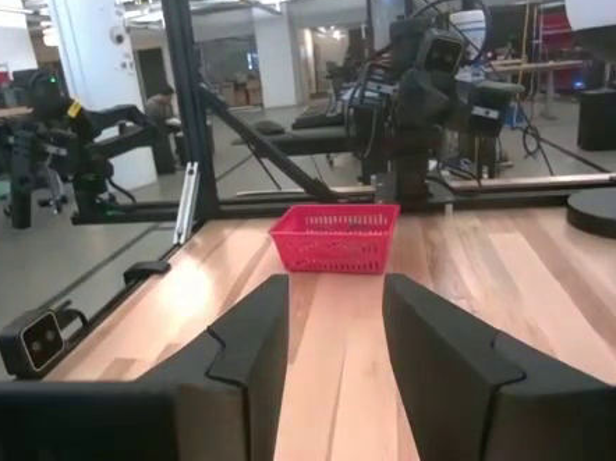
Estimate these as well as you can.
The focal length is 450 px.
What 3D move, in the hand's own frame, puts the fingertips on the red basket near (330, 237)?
3.1 cm right; 16.0 cm down; 39.9 cm forward
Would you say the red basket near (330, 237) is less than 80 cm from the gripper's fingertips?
yes
